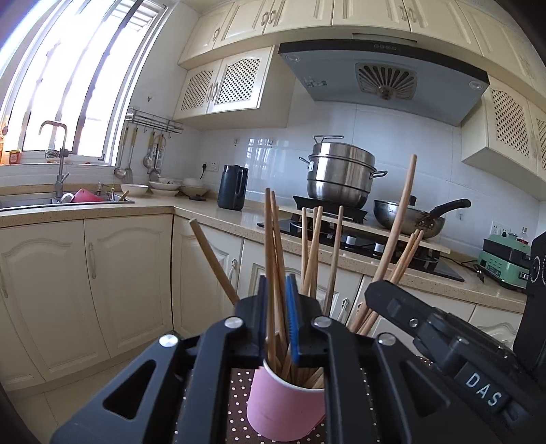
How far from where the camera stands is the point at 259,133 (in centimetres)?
128.9

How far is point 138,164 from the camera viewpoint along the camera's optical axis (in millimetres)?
1111

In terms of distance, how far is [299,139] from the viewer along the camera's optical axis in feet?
3.864

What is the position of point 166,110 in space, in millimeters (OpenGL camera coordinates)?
(-753, 821, -1149)

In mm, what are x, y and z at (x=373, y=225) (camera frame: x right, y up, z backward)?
(358, 9, -700)

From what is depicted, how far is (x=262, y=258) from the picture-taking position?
2.205 ft

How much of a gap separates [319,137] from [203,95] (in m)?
0.816

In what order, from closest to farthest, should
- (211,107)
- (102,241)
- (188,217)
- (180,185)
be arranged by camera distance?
(102,241)
(188,217)
(211,107)
(180,185)

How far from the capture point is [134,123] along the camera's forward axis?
38.52 inches

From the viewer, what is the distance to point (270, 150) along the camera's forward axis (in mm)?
1277

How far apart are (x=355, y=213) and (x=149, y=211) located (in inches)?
31.47

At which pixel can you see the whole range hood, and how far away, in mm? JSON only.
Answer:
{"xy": [384, 77], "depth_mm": 651}

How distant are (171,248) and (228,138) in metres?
0.917

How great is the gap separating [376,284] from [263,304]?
0.070m

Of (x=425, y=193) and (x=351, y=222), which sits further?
(x=425, y=193)

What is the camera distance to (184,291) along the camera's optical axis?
2.928 feet

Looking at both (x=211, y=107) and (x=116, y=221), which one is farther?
(x=211, y=107)

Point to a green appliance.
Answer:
[505,265]

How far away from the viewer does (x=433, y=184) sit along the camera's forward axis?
84.6cm
